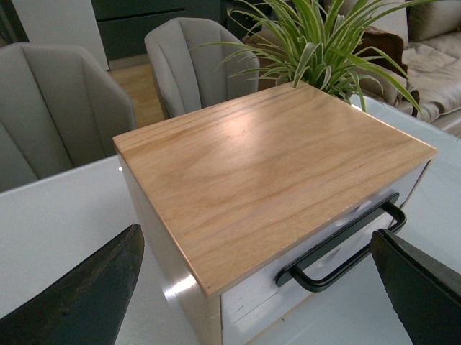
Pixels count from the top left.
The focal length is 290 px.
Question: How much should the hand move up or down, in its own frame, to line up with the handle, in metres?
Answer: 0.151 metres down

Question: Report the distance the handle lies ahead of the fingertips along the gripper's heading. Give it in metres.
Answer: approx. 0.121 metres

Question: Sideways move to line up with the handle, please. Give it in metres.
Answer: 0.054 metres right

